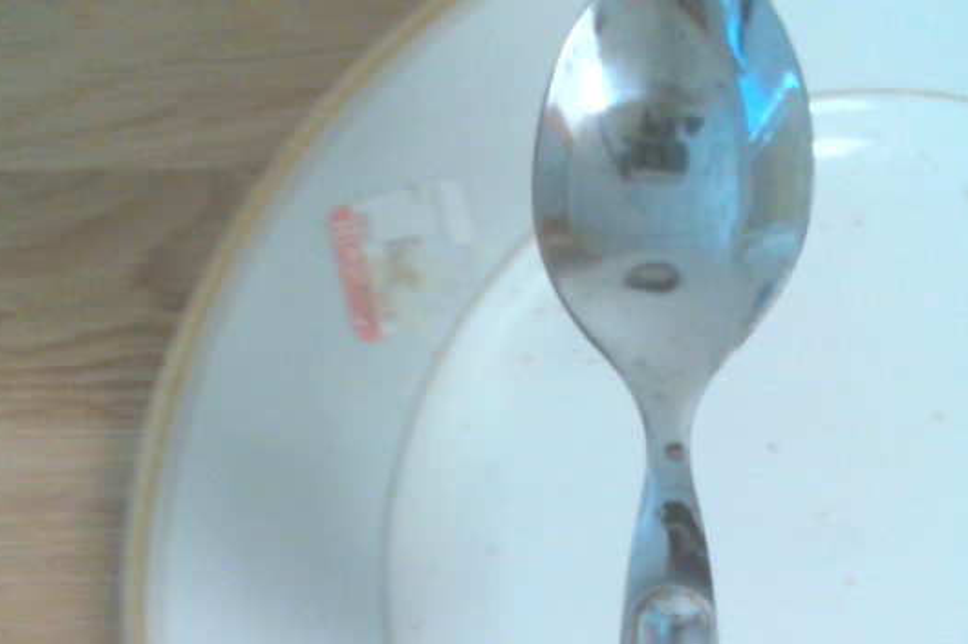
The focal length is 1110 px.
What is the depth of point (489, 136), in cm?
22.3
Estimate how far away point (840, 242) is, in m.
0.22
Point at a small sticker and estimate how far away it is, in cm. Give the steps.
Position in the image: (403, 242)
Opposite edges: (391, 193), (425, 326)
Span in the image = sqrt((425 - 391)**2 + (326 - 193)**2) = 137 px
Physical span ~ 2.7 cm
Distance = focal length * physical span / span in the image = 1110 * 2.7 / 137 = 21.9 cm
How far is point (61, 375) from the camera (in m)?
0.23
